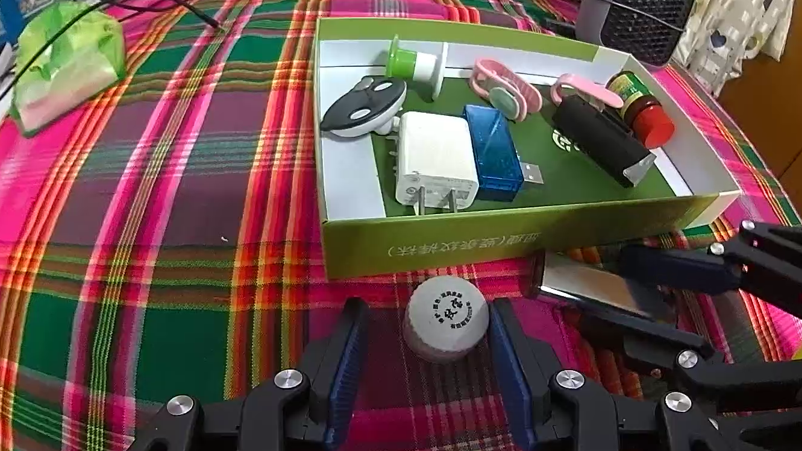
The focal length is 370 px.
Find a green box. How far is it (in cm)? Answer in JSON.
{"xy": [511, 234], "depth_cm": 13.2}
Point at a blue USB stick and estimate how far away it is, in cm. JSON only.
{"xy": [496, 153], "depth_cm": 16.6}
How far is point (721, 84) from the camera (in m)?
0.736
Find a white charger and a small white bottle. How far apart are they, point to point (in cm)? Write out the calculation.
White charger: at (435, 162), depth ≈ 14.8 cm
Small white bottle: at (447, 322), depth ≈ 11.3 cm
Difference in the image plane ≈ 5.4 cm
Depth difference = 14.8 − 11.3 = 3.5 cm
Straight-line distance = √(difference in the image plane² + depth difference²) = √(5.4² + 3.5²) = 6.4 cm
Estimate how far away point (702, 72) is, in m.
0.739
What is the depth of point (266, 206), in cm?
14.5
